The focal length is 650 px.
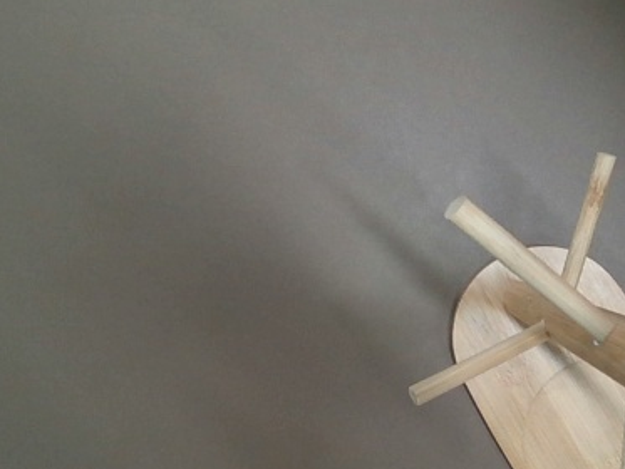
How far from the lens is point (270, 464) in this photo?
46.7cm

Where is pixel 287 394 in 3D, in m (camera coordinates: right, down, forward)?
(-0.017, 0.115, 0.466)

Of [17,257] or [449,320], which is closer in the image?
[449,320]

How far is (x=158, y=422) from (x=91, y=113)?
225 millimetres

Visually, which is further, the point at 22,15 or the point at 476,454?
the point at 22,15

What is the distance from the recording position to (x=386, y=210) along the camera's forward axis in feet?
1.501

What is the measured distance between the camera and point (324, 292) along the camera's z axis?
46.3cm

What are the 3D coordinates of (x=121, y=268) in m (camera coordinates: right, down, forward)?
(-0.134, 0.025, 0.481)

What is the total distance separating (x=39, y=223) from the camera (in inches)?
19.25

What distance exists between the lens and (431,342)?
453mm

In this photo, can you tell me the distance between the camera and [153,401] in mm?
478

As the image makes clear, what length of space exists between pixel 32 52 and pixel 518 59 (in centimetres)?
34.1

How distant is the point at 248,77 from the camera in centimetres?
47.0

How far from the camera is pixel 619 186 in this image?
436 millimetres

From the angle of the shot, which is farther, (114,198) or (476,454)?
(114,198)

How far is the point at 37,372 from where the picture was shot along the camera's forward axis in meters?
0.489

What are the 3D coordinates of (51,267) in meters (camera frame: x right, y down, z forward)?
(-0.185, 0.024, 0.488)

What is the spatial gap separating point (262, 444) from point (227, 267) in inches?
5.13

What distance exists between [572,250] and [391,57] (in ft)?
0.674

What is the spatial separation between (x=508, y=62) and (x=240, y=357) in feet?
0.923

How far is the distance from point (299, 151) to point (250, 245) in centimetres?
7.5
